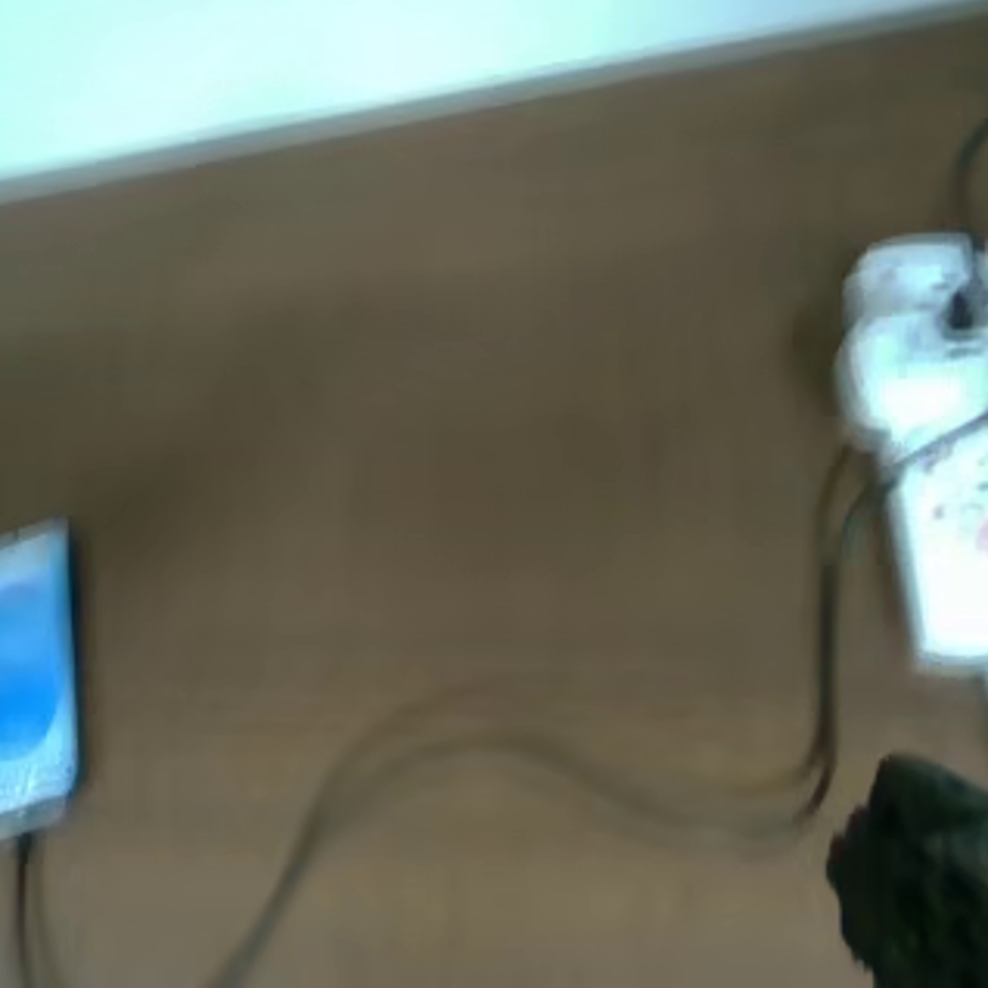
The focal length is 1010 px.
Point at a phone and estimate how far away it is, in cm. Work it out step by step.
Pixel: (17, 741)
Endpoints: (14, 835), (19, 533)
Apparent span = √((19 - 14)² + (835 - 533)²) = 302 px
True span ≈ 17.2 cm
Distance = focal length · true span / apparent span = 1010 · 17.2 / 302 = 57.5 cm
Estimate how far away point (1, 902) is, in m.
0.515
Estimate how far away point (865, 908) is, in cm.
9.3
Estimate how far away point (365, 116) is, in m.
0.706
